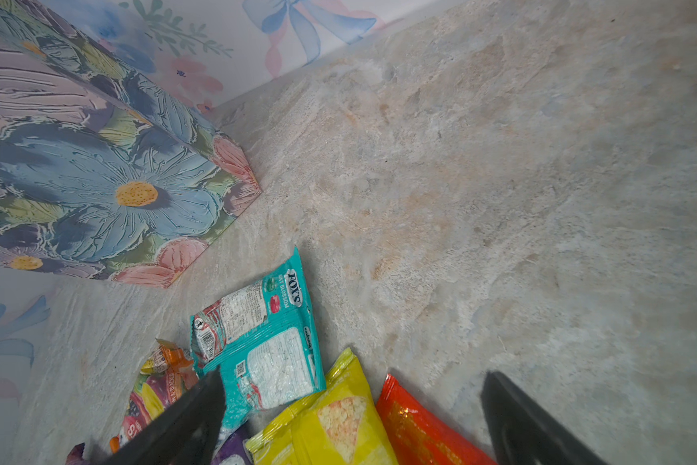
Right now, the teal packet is 22 cm from the gripper tips.
